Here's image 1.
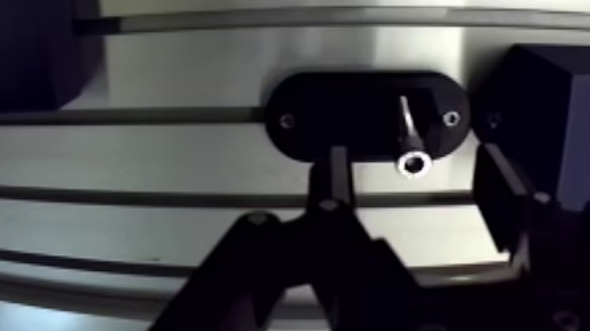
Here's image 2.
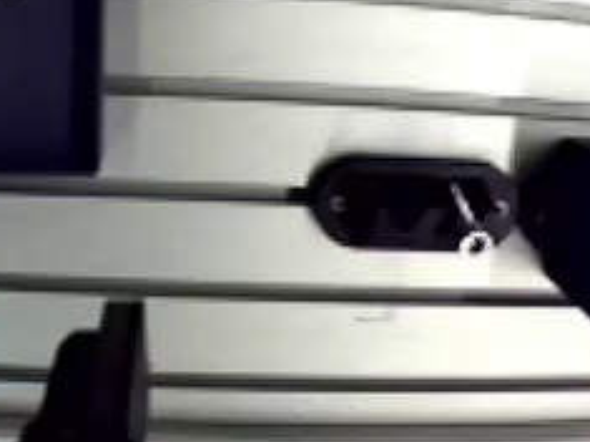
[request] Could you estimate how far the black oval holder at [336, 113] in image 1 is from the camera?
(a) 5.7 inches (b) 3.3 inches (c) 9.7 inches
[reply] (c)
